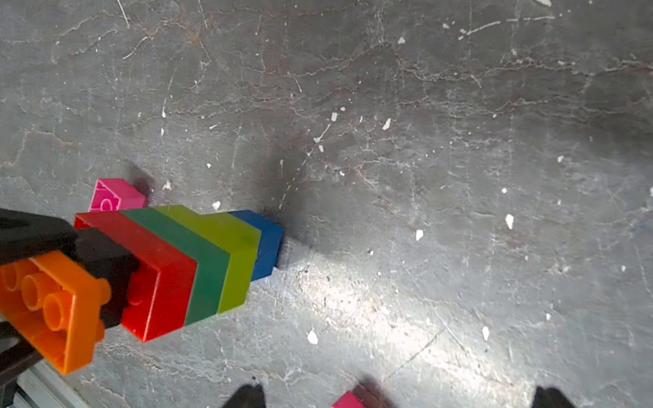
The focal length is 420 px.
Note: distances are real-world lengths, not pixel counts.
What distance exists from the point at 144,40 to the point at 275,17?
0.130 m

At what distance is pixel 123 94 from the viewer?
14.44 inches

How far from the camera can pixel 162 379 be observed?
0.358m

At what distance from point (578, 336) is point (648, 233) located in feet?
0.183

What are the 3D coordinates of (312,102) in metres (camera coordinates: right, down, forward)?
(-0.007, -0.059, 0.264)

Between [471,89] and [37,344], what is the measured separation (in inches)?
8.24

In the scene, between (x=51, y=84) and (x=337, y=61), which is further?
(x=51, y=84)

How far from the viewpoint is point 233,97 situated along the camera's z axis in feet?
0.985

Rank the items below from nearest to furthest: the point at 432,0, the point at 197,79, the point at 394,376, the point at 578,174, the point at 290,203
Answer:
the point at 578,174, the point at 432,0, the point at 394,376, the point at 290,203, the point at 197,79

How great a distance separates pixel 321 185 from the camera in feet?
0.865

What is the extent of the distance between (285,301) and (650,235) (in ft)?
0.693

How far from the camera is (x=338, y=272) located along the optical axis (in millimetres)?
261

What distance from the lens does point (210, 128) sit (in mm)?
315

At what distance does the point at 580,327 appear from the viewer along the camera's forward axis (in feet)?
0.605

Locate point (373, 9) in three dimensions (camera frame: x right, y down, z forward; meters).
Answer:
(0.028, -0.106, 0.235)

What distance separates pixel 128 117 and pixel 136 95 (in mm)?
19

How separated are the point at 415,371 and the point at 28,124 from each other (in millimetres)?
420

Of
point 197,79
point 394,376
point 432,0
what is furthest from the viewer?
point 197,79

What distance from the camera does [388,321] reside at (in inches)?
9.58

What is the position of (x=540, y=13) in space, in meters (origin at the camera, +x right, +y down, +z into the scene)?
(0.104, -0.087, 0.183)

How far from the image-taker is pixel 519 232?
19.7cm

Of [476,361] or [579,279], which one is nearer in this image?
[579,279]
